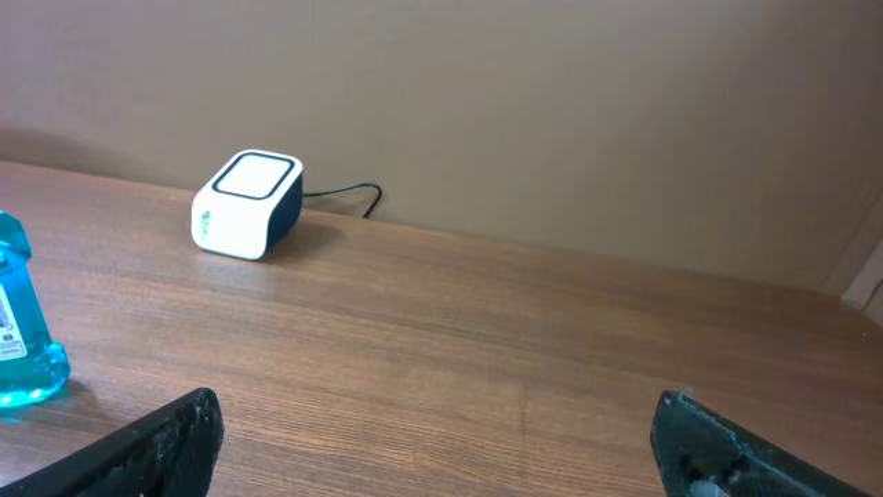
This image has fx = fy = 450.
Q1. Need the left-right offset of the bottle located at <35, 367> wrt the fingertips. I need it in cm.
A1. left: 26.0

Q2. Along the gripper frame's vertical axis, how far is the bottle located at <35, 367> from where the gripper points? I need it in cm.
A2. down: 11.8

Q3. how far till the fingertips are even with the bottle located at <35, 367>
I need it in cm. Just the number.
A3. 15.3

